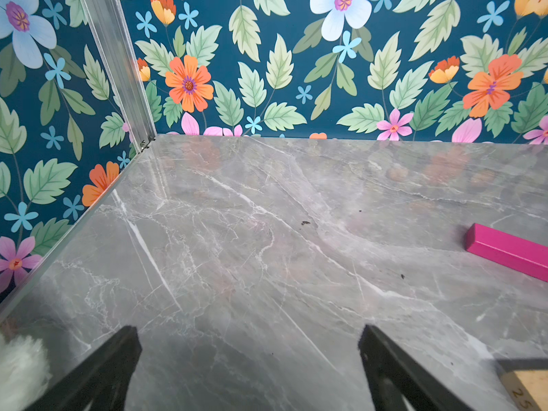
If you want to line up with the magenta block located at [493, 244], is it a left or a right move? right
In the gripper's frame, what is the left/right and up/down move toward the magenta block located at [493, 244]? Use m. 0.228 m to the right, then 0.041 m down
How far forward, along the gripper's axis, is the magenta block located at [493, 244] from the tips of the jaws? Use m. approx. 0.117 m
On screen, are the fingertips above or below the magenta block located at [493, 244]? below
